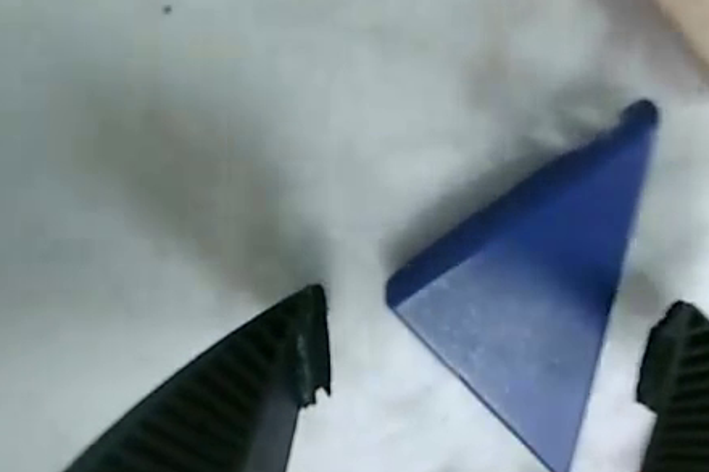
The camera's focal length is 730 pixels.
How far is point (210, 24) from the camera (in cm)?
11.5
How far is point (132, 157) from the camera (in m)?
0.123
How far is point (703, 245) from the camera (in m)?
0.131
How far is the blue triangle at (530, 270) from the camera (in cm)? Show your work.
Actual size ~ 3.3 cm
Opposite edges: (431, 244), (615, 293)
Size in the image = sqrt((615 - 431)**2 + (293 - 244)**2) = 190 px
Distance = focal length * actual size / size in the image = 730 * 3.3 / 190 = 12.7 cm
